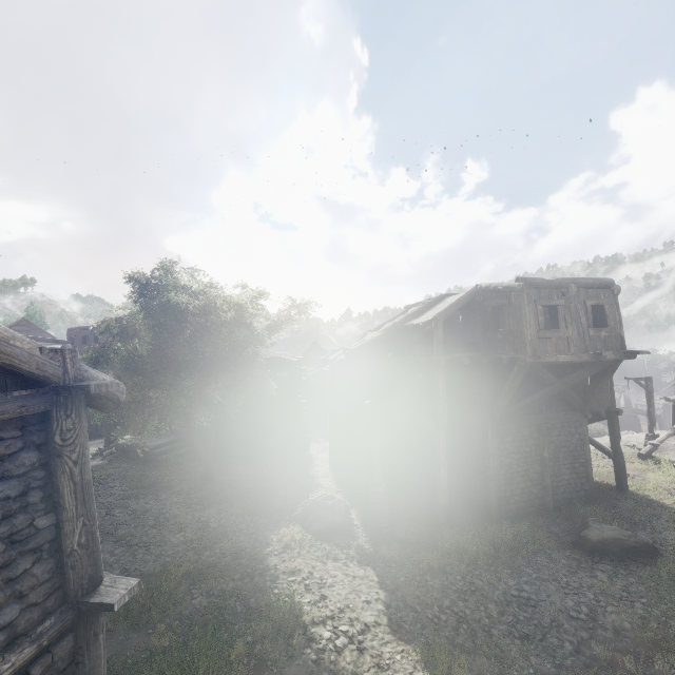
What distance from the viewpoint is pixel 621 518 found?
13609mm

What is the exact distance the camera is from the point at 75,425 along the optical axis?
4.69 meters

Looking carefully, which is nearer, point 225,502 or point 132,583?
point 132,583

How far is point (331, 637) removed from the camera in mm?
7961

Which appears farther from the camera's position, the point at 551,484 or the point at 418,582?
the point at 551,484

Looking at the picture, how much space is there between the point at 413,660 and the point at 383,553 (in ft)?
12.2

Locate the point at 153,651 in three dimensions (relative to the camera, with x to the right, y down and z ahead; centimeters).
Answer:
(-405, 691, 743)

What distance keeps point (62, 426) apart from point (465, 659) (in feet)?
31.6

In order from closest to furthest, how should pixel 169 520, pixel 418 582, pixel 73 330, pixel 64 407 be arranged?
pixel 64 407
pixel 418 582
pixel 169 520
pixel 73 330

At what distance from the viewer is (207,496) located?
50.6ft

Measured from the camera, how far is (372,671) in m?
7.28

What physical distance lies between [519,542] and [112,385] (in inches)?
549

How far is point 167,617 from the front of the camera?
846 cm

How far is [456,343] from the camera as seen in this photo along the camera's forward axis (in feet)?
73.0

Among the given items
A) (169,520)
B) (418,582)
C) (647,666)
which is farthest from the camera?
(169,520)

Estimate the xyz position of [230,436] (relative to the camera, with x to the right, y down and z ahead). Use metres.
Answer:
(-7.37, 6.79, 23.23)

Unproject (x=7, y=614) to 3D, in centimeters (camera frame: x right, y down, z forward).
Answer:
(-380, 319, 389)

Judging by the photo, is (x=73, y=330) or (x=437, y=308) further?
(x=73, y=330)

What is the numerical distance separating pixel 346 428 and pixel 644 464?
1756cm

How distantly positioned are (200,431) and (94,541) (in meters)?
19.2

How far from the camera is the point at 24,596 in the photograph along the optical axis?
4.07 meters

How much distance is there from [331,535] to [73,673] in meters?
8.86

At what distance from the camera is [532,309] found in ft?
41.4
